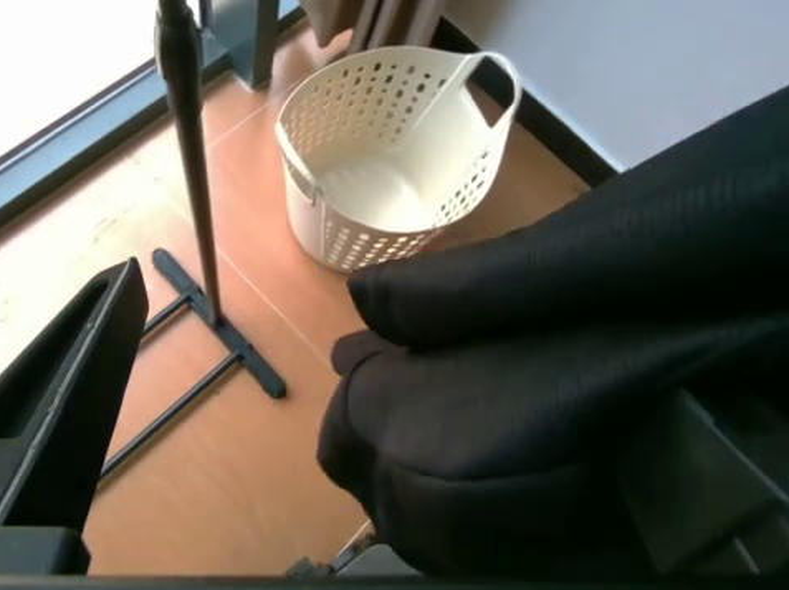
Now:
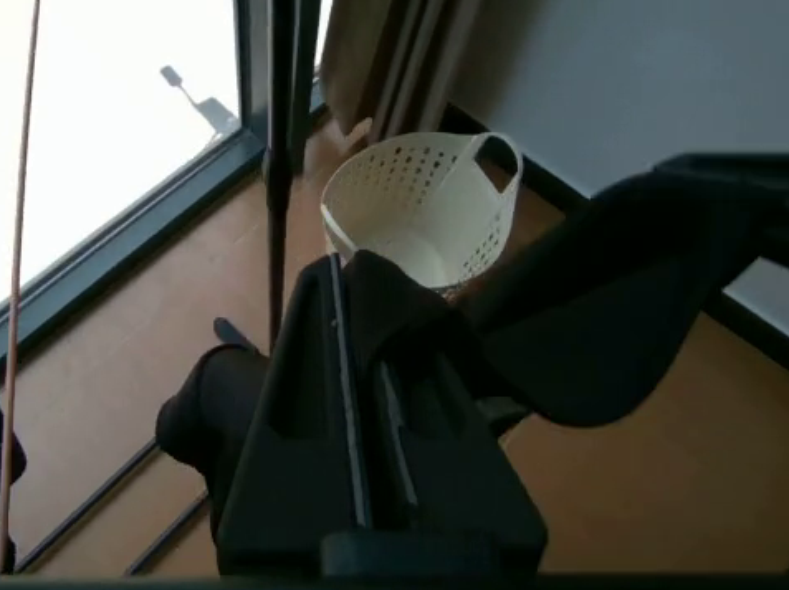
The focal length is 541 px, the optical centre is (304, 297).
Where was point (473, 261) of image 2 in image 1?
[452, 205]
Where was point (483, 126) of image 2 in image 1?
[480, 48]
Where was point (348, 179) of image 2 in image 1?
[314, 97]
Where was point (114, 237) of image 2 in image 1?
[42, 146]
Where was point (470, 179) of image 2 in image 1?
[458, 108]
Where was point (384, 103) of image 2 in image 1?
[367, 11]
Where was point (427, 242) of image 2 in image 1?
[404, 177]
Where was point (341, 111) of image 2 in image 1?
[316, 18]
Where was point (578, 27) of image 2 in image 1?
out of view
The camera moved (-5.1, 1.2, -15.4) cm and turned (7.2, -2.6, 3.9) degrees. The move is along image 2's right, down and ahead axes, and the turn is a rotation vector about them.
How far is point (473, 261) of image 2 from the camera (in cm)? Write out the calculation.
Same point in image 1: (452, 205)
Lens distortion: small
Corrected for the turn = (452, 205) rotated by (-7.2, 2.6, -3.9) degrees = (472, 262)
Parallax in x = 472 - 473 = -1 px, too small to triangulate
Depth by eye ≈ 119.9 cm
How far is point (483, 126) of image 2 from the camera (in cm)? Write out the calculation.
Same point in image 1: (480, 48)
Lens distortion: small
Corrected for the turn = (480, 48) rotated by (-7.2, 2.6, -3.9) degrees = (484, 112)
Parallax in y = 112 - 126 = -14 px
Pixels from centre = 112 - 297 = -185 px
Depth = (focal length × move down - pixels from centre × move ahead) / parallax = (541 × 1.2 - (-185) × (-15.4)) / (-14) = (649.2 - 2849) / (-14) = -2199.8 / (-14) = 157.1 cm
